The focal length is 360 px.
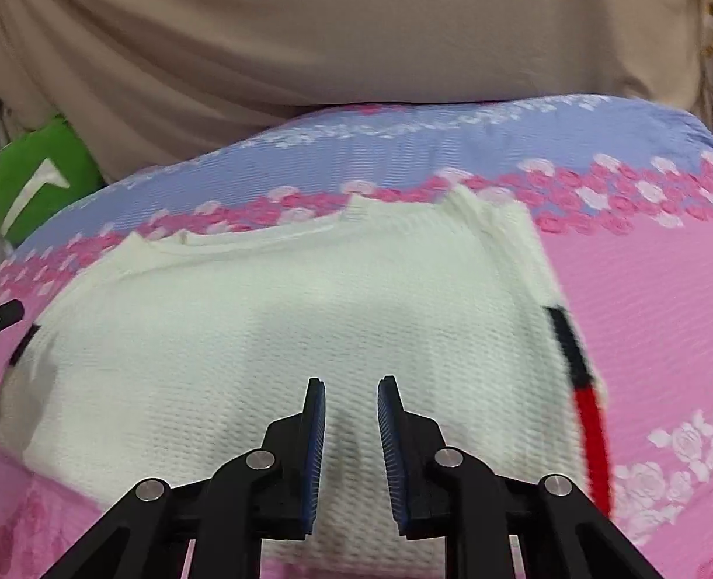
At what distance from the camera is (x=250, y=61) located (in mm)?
454

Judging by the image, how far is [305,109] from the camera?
22.18 inches

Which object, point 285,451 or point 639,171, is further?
point 639,171

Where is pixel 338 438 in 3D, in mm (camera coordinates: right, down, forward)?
(-8, 65, 149)

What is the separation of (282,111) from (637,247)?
0.568 meters

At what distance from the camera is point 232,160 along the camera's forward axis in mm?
474

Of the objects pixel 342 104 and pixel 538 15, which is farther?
pixel 342 104

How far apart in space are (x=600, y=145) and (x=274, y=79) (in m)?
0.477

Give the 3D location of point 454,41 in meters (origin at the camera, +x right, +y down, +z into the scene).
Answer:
(0.139, -0.347, 0.402)

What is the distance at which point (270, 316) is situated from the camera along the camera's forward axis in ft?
0.681

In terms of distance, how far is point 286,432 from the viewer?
90 mm

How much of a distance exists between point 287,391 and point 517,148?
36.4 centimetres

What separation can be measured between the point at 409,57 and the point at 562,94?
0.238 metres

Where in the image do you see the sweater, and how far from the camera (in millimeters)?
(287,306), 210 millimeters

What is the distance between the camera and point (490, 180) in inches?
13.32

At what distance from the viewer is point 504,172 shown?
341 mm

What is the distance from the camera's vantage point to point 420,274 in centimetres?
21.1

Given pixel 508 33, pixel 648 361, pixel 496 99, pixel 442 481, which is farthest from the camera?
pixel 496 99

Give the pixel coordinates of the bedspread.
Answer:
[696,318]
